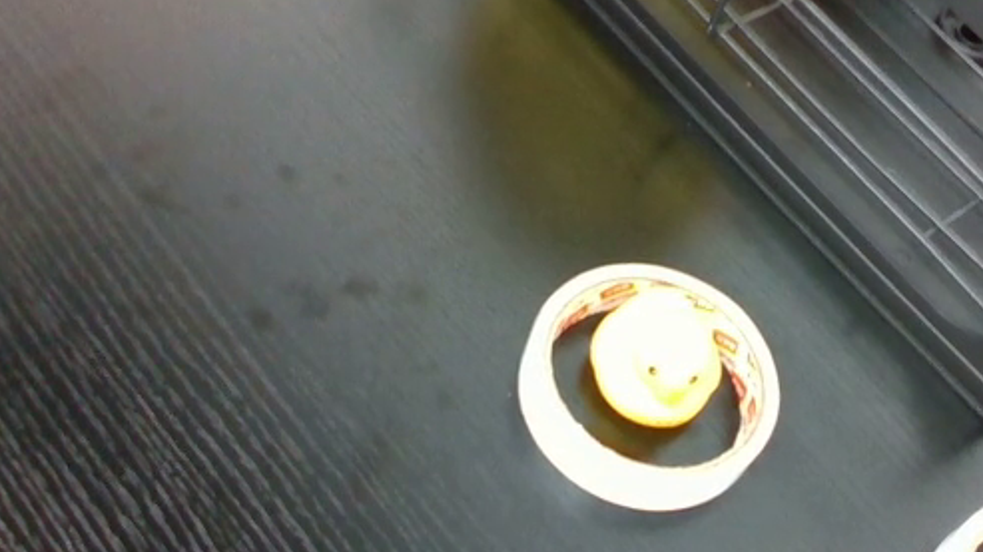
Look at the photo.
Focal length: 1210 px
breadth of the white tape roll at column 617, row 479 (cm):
9.4
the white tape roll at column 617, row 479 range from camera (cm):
42.0
